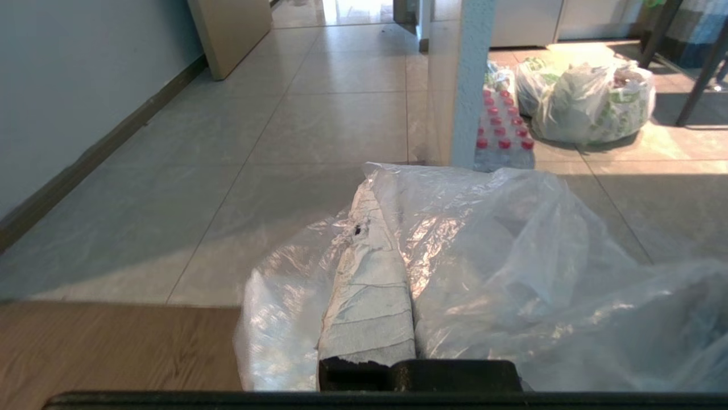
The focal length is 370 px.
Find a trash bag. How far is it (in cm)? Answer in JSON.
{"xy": [598, 103], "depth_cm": 124.1}
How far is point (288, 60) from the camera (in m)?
2.22
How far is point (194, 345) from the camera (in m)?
0.82
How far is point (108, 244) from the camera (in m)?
1.09
